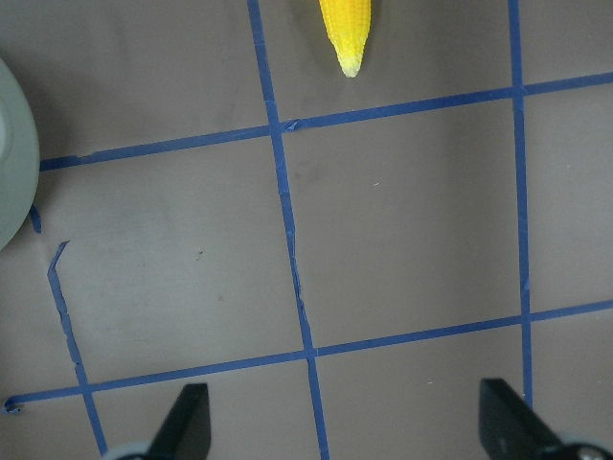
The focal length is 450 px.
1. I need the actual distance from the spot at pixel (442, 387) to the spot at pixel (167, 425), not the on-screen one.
17.5 inches
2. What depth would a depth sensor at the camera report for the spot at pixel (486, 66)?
16.7 inches
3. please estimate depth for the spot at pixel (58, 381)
18.8 inches
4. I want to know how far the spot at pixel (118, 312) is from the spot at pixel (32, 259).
3.9 inches
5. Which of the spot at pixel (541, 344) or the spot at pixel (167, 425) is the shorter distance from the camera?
the spot at pixel (167, 425)
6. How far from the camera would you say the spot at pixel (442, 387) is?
19.7 inches
